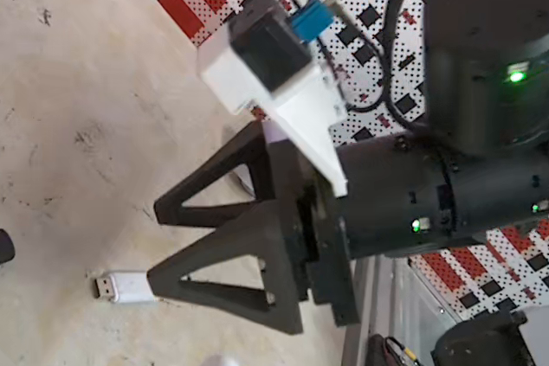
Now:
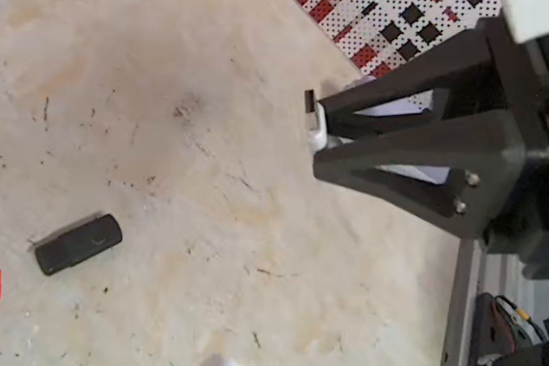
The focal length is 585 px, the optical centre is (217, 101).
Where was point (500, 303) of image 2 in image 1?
[390, 344]
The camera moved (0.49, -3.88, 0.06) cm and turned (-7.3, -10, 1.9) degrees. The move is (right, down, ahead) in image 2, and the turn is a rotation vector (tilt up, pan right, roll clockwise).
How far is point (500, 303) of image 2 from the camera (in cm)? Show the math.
Match in image 1: (390, 344)
Lens distortion: small, but non-square pixels can throw off triangulation
Depth ≈ 57.0 cm
